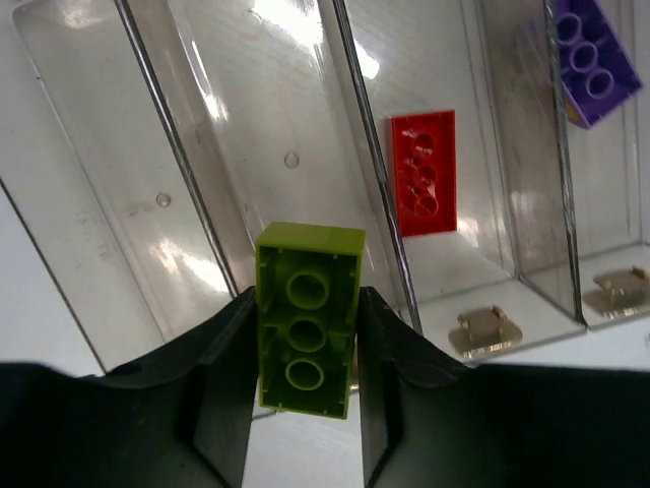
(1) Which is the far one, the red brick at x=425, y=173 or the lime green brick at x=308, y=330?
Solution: My answer is the red brick.
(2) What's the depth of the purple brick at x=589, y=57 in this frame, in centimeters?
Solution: Depth: 19.1 centimeters.
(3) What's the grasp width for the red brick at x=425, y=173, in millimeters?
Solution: Something like 32 millimeters.
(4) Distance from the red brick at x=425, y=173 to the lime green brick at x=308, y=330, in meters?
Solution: Best guess: 0.115 meters.
